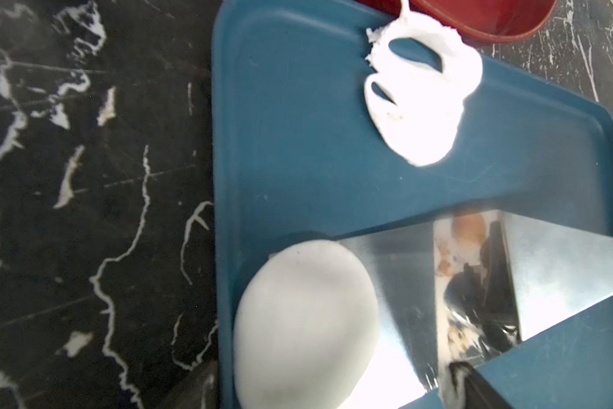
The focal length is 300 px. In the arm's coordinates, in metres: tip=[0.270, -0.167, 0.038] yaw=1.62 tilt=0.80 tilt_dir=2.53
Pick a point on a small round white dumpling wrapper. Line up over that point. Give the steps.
Small round white dumpling wrapper: at (305, 331)
Where the gripper would land: (314, 362)
Offset right in the picture ≈ -0.003 m
Offset up in the picture ≈ 0.010 m
Picture right, in the arm's axes = (cos(yaw), sin(yaw)) = (cos(1.62), sin(1.62)) = (-0.049, 0.999)
Picture up, in the arm's axes = (-sin(yaw), cos(yaw)) = (-0.999, -0.049)
Move = offset right × picture right + offset up × picture up = -0.003 × (-0.049, 0.999) + 0.010 × (-0.999, -0.049) = (-0.010, -0.003) m
Goal = tip + move = (0.270, -0.167) + (-0.010, -0.003) = (0.260, -0.170) m
Distance to move = √((-0.010)² + (-0.003)²) = 0.010 m
Lined up already (within 0.02 m)? 0.010 < 0.02, so yes
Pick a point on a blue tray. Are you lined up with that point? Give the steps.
Blue tray: at (311, 177)
Where the gripper would land: (314, 362)
Offset right in the picture ≈ 0.004 m
Offset up in the picture ≈ 0.067 m
Picture right, in the arm's axes = (cos(yaw), sin(yaw)) = (cos(1.62), sin(1.62)) = (-0.049, 0.999)
Picture up, in the arm's axes = (-sin(yaw), cos(yaw)) = (-0.999, -0.049)
Move = offset right × picture right + offset up × picture up = 0.004 × (-0.049, 0.999) + 0.067 × (-0.999, -0.049) = (-0.067, 0.001) m
Goal = tip + move = (0.270, -0.167) + (-0.067, 0.001) = (0.203, -0.166) m
Distance to move = √((-0.067)² + 0.001²) = 0.067 m
Lined up (within 0.02 m)? 0.067 ≥ 0.02, so no
